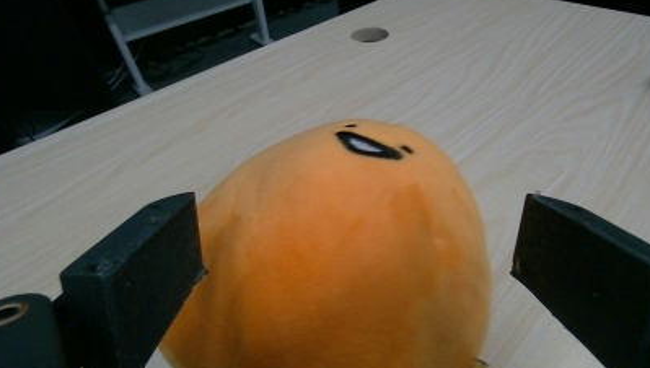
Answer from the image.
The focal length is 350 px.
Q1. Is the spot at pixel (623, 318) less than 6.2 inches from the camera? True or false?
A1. true

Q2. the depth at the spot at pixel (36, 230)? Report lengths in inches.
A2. approx. 10.5 inches

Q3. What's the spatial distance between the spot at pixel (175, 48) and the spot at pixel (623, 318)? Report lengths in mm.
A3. approx. 2384 millimetres

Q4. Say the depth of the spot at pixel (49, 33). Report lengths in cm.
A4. approx. 125.6 centimetres

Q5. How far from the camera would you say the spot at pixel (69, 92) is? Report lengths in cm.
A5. approx. 140.4 centimetres

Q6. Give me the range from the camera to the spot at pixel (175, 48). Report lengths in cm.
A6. approx. 209.1 centimetres

